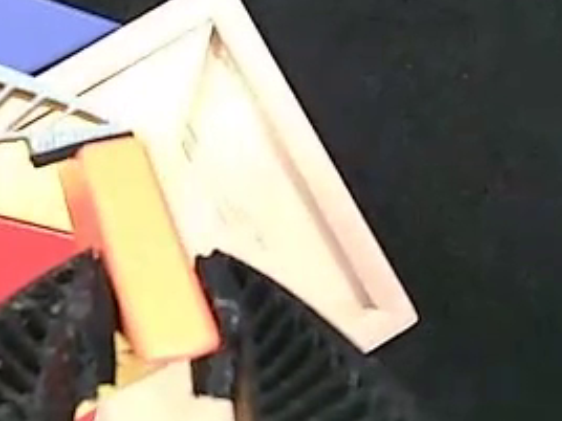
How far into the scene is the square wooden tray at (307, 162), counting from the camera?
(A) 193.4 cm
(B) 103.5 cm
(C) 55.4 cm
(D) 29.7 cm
(D)
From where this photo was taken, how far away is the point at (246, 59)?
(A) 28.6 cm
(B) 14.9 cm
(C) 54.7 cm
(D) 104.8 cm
(A)
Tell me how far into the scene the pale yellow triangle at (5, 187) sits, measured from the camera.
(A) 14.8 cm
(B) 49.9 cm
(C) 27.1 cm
(C)
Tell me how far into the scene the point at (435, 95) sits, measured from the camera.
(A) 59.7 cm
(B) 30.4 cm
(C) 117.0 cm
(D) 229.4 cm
(B)
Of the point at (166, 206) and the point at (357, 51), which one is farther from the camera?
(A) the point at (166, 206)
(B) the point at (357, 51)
(B)
